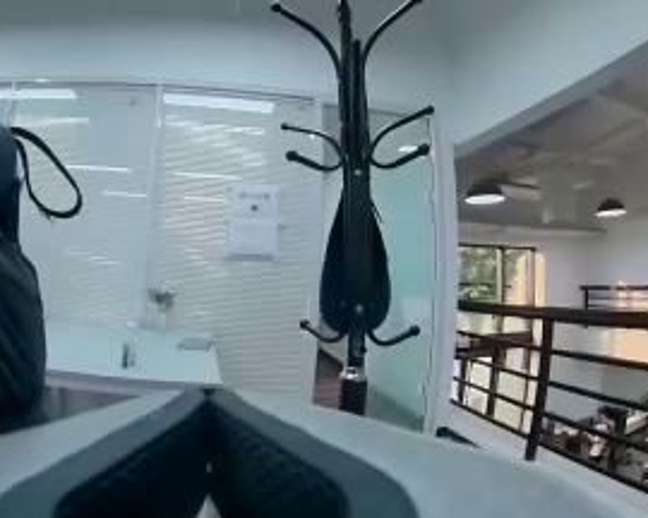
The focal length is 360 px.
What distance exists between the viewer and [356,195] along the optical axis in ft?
2.311

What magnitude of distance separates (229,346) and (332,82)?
1982 millimetres

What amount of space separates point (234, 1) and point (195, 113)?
38.45 inches

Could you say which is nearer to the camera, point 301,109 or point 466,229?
point 301,109

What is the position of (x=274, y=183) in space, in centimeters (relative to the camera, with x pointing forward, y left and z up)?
(234.0, 31.1, 49.6)

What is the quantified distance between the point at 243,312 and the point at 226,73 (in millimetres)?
1666

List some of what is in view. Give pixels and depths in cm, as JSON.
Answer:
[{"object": "coat rack", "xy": [349, 173], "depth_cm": 70.6}]

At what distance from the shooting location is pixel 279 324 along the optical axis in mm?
2318

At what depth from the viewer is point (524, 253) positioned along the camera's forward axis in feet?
14.730

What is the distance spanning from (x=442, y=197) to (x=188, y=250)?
190.1 centimetres

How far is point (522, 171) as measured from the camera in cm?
435.1

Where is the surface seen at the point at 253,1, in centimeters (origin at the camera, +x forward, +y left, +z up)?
(228.9, 42.6, 193.3)

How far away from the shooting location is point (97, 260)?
6.457 feet

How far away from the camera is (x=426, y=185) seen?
112.03 inches

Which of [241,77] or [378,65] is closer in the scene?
[241,77]

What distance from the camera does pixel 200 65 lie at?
2.218 meters

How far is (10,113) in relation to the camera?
5.816ft

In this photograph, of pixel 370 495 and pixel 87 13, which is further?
pixel 87 13
